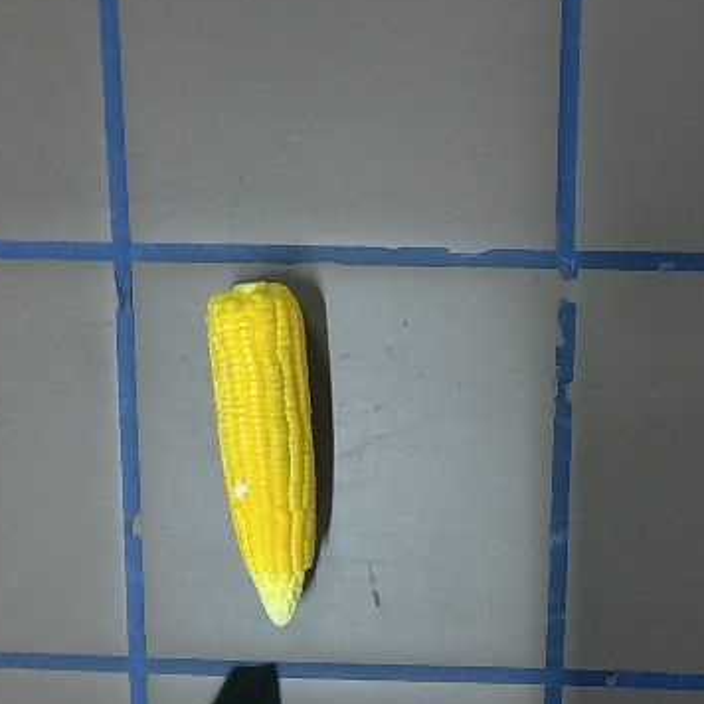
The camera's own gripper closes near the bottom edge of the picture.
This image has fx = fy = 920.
Side offset from my fingertips to the corn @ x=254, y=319? Report lengths in centimeters. Digits only. Count left as positive. 12.9
From the wrist camera's point of view, how high or low is the corn relative to the gripper's aim? Report lengths in centimeters. Digits only. Count up as positive. 4.0
